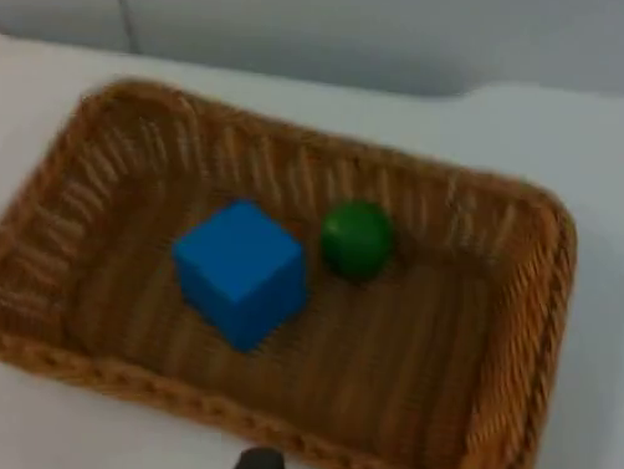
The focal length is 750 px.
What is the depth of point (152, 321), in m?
0.44
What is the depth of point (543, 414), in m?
0.35
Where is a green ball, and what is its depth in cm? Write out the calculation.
Location: (358, 229)
Endpoints: (357, 202), (357, 280)
Apparent size = 280 - 202 = 78 px
Actual size ≈ 4.6 cm
Distance = focal length · actual size / apparent size = 750 · 4.6 / 78 = 44.2 cm
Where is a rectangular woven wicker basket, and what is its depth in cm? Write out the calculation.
Location: (408, 385)
Endpoints: (23, 188), (553, 374)
Apparent size = √((553 - 23)² + (374 - 188)²) = 562 px
Actual size ≈ 30.3 cm
Distance = focal length · actual size / apparent size = 750 · 30.3 / 562 = 40.4 cm
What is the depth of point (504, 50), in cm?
55.4
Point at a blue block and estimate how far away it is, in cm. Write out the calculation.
Location: (241, 270)
Endpoints: (196, 226), (287, 317)
Apparent size = √((287 - 196)² + (317 - 226)²) = 129 px
Actual size ≈ 7.3 cm
Distance = focal length · actual size / apparent size = 750 · 7.3 / 129 = 42.4 cm
